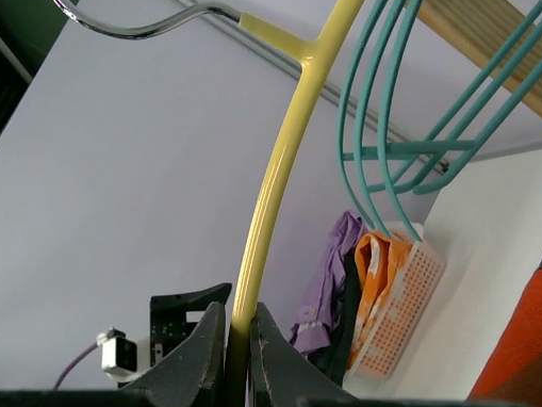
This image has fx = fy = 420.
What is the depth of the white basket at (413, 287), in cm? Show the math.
True span: about 28.1 cm
Edge pixels: (367, 377), (432, 249)
Apparent span = sqrt((432 - 367)^2 + (377 - 249)^2) = 144 px
Distance from the camera = focal length * true span / apparent span = 420 * 28.1 / 144 = 82.0 cm
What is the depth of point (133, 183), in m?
0.927
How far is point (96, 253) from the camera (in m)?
0.921
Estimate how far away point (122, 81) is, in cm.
90.5
